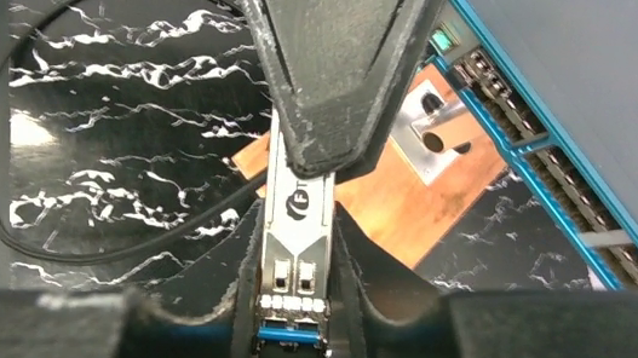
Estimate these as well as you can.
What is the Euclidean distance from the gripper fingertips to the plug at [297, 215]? 3.4 centimetres.
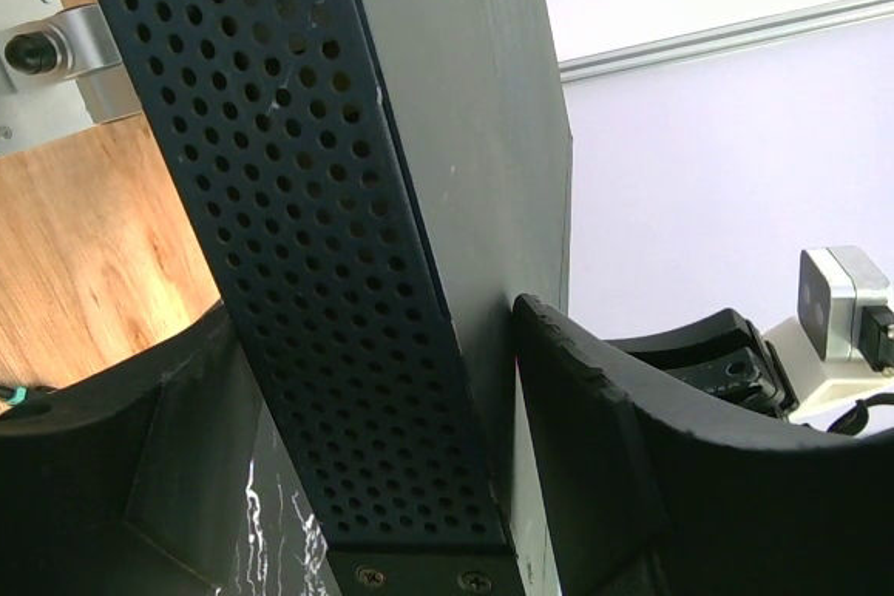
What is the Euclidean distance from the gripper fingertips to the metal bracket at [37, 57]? 30.2 centimetres.
